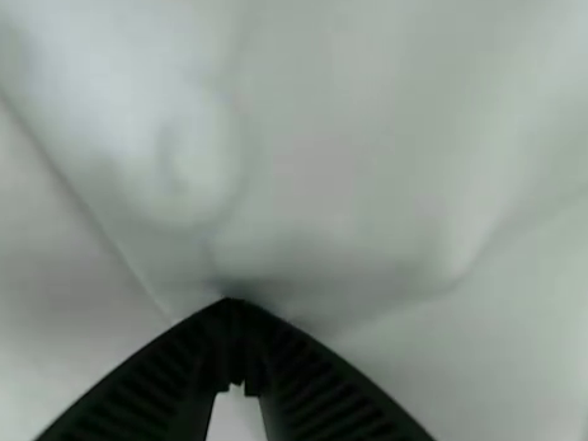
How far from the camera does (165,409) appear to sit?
0.10 metres

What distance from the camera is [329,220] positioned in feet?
0.40

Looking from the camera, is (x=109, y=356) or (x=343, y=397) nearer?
(x=343, y=397)

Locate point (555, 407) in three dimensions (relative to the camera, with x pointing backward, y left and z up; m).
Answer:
(-0.145, -0.065, -0.047)

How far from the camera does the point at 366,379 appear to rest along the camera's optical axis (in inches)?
4.01

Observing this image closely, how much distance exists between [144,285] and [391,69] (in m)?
0.07

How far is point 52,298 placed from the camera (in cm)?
12.7

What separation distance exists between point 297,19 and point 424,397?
3.71 inches

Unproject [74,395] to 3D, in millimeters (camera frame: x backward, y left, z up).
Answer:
(-139, 54, -43)

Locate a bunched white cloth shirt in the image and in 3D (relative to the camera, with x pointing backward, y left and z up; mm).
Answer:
(247, 122), at (-113, 9, 19)

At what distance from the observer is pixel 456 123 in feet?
0.38

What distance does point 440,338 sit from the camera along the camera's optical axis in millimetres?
136

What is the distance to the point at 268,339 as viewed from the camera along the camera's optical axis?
11.4cm

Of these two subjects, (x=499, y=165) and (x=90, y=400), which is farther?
(x=499, y=165)

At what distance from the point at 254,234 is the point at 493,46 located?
2.33 inches

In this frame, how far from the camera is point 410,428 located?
0.299ft

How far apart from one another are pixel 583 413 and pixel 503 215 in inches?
2.42

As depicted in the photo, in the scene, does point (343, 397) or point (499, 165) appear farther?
point (499, 165)
